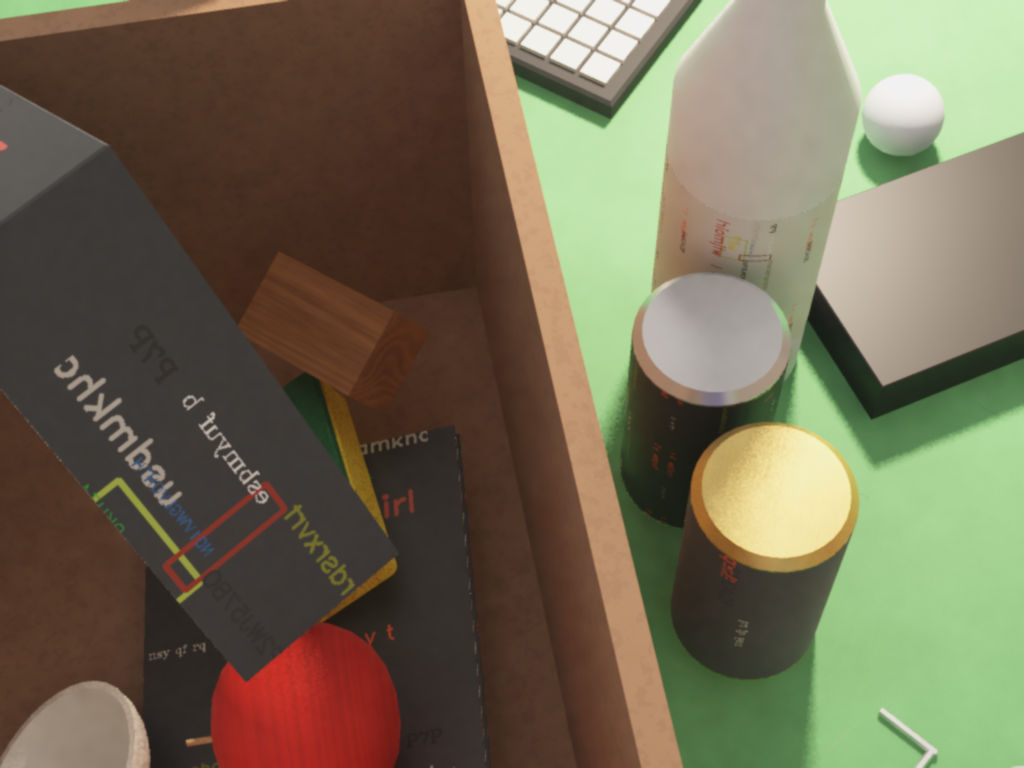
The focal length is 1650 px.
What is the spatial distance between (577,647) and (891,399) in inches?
9.77

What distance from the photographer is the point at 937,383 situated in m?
0.80

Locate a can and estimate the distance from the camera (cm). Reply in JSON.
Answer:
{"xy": [761, 548], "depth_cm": 63.1}

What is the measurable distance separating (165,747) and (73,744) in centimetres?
4.3

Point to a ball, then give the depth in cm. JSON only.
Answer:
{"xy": [903, 115], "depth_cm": 85.0}

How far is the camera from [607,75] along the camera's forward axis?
0.89m

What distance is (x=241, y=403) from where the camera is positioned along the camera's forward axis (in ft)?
1.61

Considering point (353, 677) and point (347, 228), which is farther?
point (347, 228)

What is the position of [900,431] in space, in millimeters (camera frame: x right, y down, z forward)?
(188, 23, 796)

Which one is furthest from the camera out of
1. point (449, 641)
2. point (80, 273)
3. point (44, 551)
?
point (44, 551)

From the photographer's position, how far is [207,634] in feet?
1.66

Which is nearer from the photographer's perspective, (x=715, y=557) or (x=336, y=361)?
(x=715, y=557)

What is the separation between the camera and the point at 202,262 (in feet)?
2.56

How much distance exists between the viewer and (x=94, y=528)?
0.77 meters

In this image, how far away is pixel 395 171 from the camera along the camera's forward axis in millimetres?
750

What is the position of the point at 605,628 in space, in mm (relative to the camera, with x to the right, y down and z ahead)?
(30, 77, 520)

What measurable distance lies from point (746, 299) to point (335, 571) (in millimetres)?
247

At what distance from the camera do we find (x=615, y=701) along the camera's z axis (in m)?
0.53

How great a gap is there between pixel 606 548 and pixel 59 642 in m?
0.33
